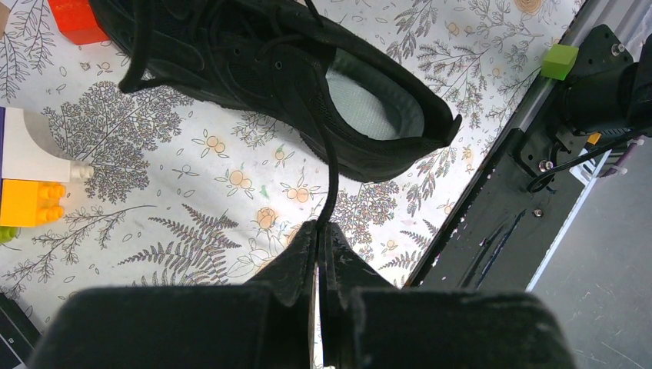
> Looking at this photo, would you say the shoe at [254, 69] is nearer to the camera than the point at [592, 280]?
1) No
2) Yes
2) Yes
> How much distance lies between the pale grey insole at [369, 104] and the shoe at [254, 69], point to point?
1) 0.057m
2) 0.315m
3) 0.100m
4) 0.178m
3) 0.100m
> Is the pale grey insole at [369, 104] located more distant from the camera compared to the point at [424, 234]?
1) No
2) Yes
1) No
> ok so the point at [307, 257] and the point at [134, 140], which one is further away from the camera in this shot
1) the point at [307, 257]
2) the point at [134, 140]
2) the point at [134, 140]
